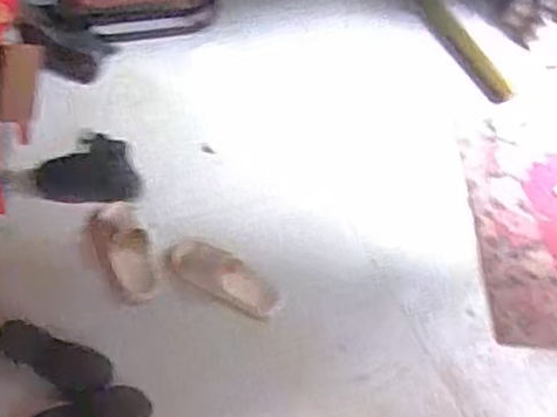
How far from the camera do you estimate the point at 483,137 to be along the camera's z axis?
6.482 ft

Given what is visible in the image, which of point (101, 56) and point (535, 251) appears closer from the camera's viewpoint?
point (535, 251)

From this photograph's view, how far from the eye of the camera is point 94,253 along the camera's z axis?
1562 millimetres

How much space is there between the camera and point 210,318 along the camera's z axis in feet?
5.115

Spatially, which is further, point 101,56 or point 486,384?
point 101,56

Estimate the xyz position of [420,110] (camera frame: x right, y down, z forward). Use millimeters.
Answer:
(389, -265, 2043)

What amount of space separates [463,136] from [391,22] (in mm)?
514

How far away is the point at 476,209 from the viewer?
182.4 centimetres

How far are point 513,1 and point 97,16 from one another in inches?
46.43

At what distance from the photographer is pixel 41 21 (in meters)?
1.930

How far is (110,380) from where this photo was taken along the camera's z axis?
140.0cm

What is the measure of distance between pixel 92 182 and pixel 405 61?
1022 mm

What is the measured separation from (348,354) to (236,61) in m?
0.920

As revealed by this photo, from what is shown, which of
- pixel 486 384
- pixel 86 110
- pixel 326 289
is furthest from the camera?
pixel 86 110

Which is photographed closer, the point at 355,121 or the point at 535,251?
the point at 535,251

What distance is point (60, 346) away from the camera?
1389mm

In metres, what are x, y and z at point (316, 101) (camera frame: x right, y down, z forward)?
(0.102, -0.300, 2.077)

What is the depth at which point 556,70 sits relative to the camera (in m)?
2.123

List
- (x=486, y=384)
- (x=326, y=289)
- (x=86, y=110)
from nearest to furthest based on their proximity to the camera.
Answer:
(x=486, y=384), (x=326, y=289), (x=86, y=110)

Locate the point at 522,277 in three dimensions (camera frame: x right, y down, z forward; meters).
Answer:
(0.574, 0.167, 1.719)

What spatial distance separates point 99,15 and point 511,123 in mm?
1183

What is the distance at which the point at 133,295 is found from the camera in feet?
5.119

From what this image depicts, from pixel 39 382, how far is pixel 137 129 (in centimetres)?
80.4
